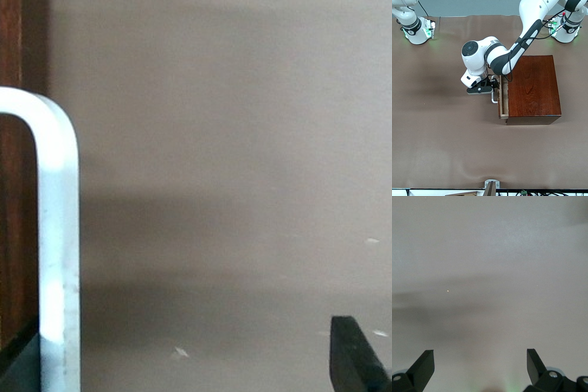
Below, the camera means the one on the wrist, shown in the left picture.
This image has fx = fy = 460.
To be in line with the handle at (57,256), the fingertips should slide 3.6 centimetres left.
